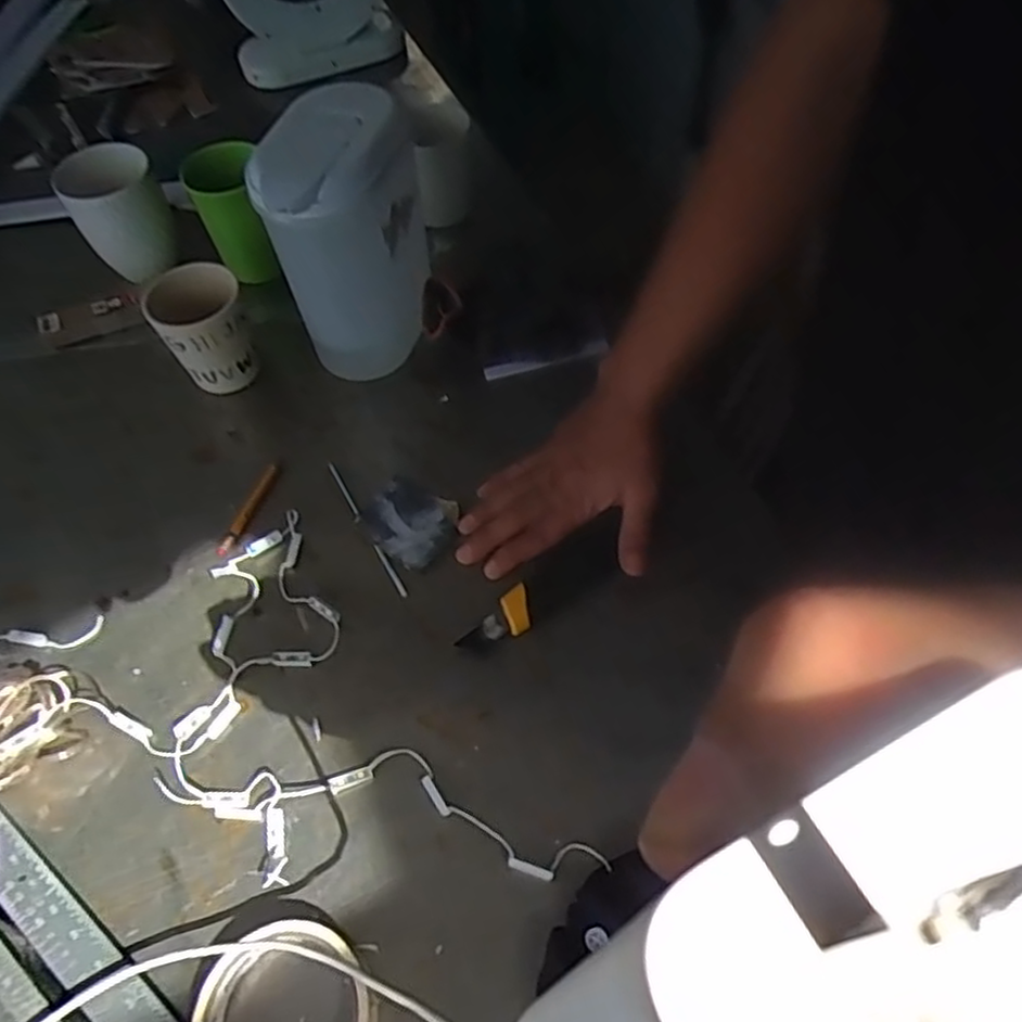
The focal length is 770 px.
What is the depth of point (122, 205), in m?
0.68
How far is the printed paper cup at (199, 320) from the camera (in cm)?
63.5
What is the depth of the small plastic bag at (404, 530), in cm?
57.7
